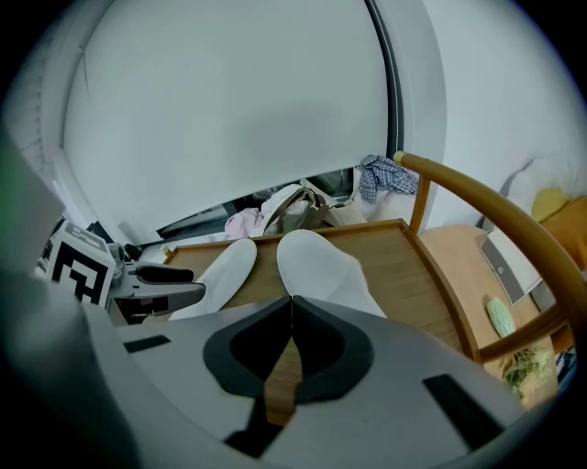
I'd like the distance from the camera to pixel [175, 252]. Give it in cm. 36.7
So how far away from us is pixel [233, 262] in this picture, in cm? 25.6
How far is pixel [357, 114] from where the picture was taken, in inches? 17.4
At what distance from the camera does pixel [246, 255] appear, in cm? 26.6
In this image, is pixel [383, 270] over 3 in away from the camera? yes
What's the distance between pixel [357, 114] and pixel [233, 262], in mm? 686
